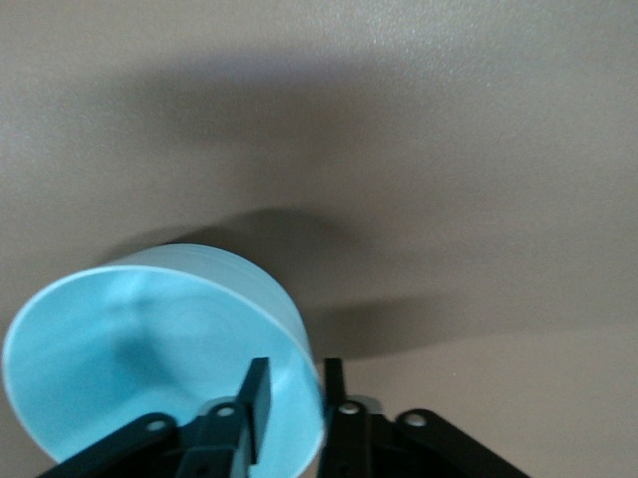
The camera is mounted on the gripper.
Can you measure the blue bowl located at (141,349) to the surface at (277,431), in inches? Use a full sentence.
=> The estimated distance from the surface at (277,431) to the blue bowl located at (141,349) is 3.0 inches.
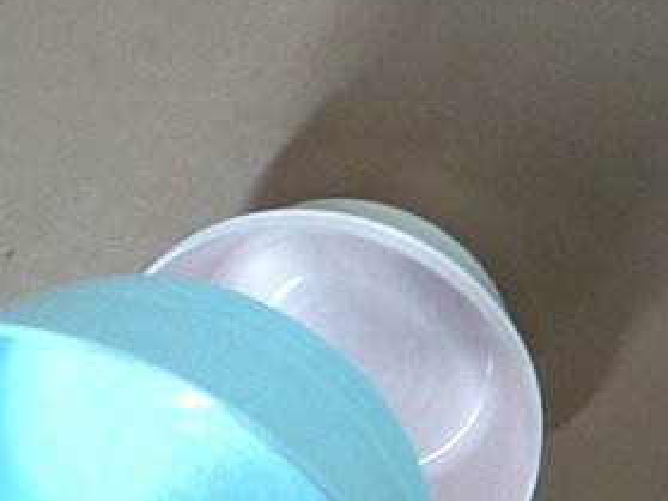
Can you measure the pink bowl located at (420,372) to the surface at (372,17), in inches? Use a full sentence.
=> The estimated distance from the surface at (372,17) to the pink bowl located at (420,372) is 3.9 inches.
